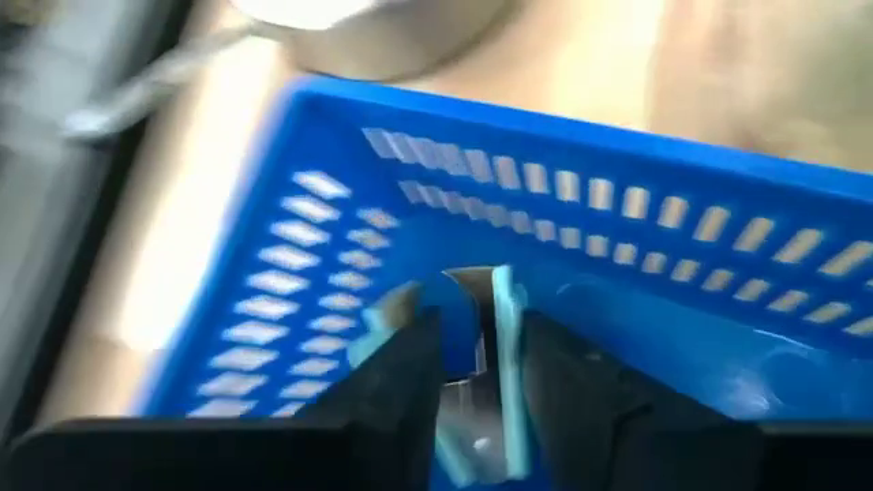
What vertical correction in the tool frame aligns the tool tip with the teal staple remover located at <504, 358>?
Down: 0.6 cm
how far sideways is the teal staple remover located at <504, 358> from the tool tip
Right: 0.5 cm
